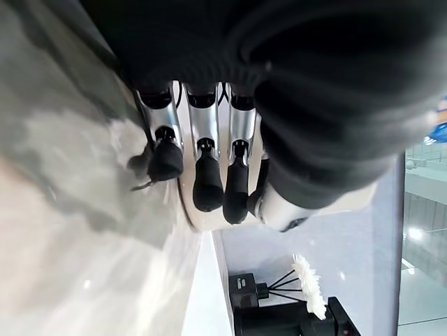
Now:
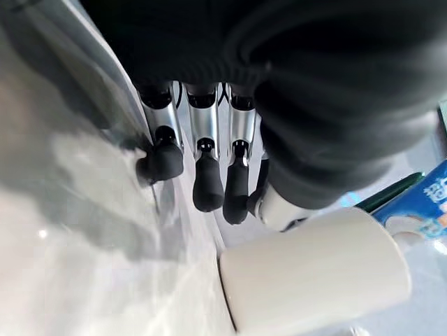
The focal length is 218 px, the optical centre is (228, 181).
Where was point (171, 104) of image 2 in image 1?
on the gripper
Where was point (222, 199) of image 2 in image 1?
on the gripper
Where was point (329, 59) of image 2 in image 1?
on the gripper
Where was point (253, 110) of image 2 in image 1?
on the gripper
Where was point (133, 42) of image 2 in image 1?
on the gripper
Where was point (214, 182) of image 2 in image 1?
on the gripper
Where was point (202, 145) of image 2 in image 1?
on the gripper
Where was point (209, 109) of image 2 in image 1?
on the gripper
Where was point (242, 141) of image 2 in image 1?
on the gripper
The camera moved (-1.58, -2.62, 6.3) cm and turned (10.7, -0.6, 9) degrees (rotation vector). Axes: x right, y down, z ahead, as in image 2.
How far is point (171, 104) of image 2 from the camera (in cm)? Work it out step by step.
In image 1: it moves with the camera, so can't triangulate
Depth by eye ≈ 12.0 cm
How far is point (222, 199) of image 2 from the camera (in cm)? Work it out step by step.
In image 1: it moves with the camera, so can't triangulate
Depth by eye ≈ 14.6 cm
